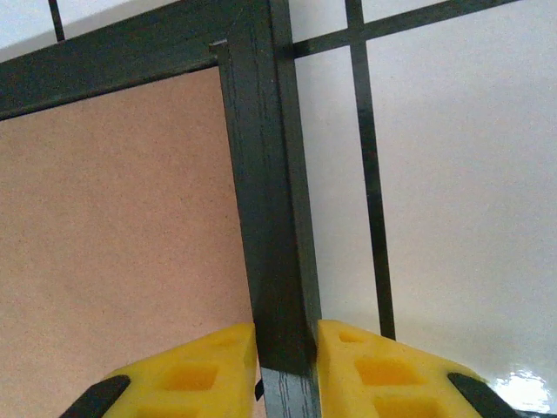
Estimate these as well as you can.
Estimate depth: pixel (32, 128). Answer: roughly 125 mm
Can you tell how far pixel (458, 303) is from the camera? Answer: roughly 87 mm
distance camera pixel (162, 181) Answer: roughly 109 mm
In this photo, does pixel (420, 381) lie less than 31 mm from the point the shot was taken from? Answer yes or no. Answer: no
Where along the depth axis is pixel (522, 240), counting from the camera? Answer: roughly 79 mm
